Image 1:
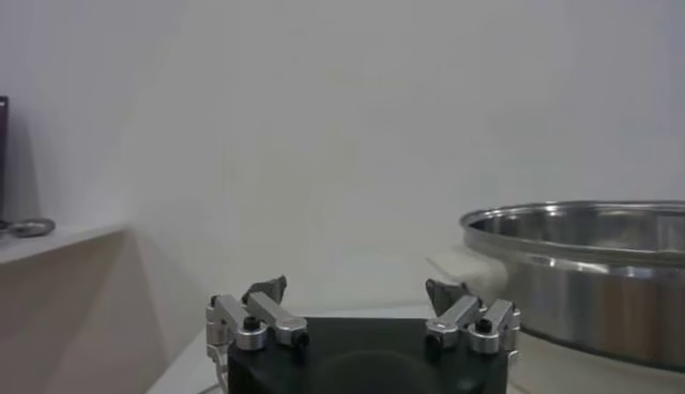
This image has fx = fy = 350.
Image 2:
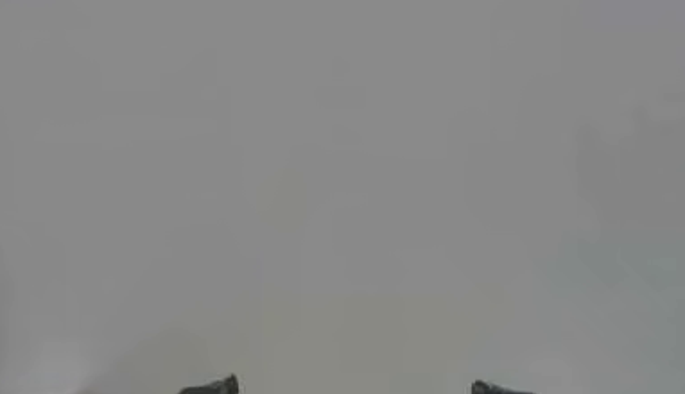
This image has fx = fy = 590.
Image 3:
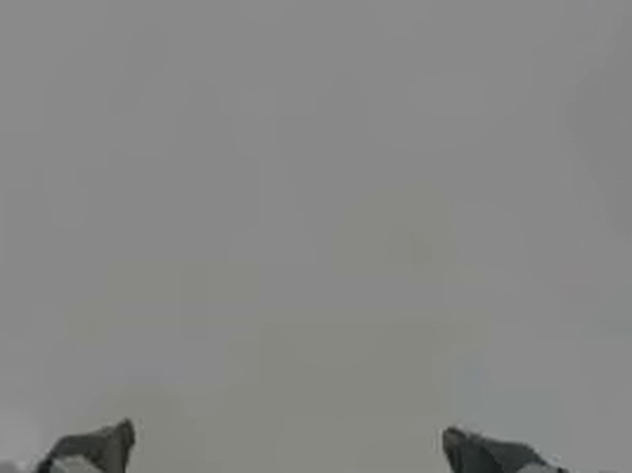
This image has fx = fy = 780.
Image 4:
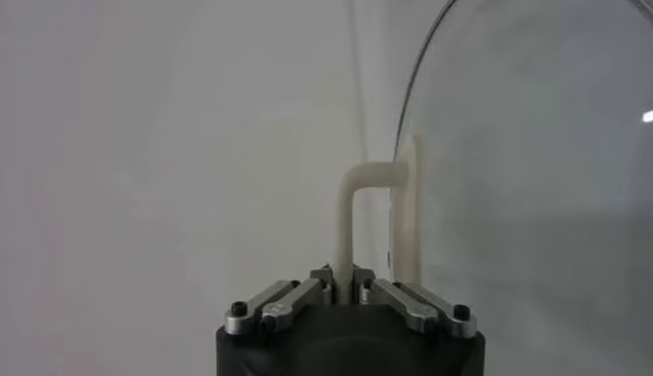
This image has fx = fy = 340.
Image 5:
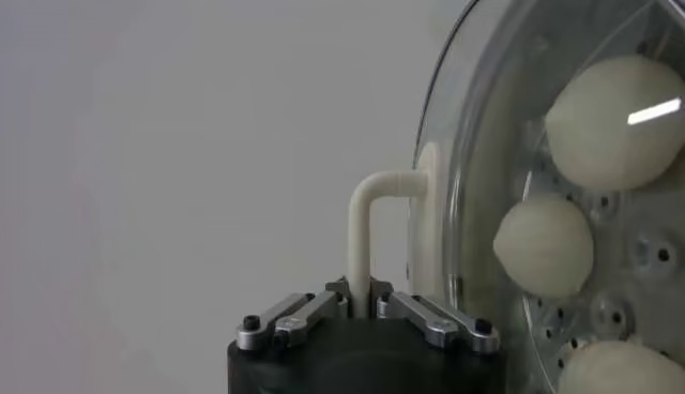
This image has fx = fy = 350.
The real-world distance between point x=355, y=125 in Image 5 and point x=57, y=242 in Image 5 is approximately 46 cm.
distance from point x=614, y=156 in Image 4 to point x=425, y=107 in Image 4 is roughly 20 cm
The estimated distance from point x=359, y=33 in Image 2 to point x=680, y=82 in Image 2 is 34 cm.
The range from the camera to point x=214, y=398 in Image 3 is 68 cm.
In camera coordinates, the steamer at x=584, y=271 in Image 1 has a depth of 25 cm.
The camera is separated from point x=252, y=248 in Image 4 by 53 cm.
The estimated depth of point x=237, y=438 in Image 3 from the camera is 67 cm.
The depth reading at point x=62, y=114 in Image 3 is 70 cm.
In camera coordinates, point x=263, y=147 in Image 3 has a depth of 67 cm.
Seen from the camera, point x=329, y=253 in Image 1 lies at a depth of 70 cm.
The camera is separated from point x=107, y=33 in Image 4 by 55 cm.
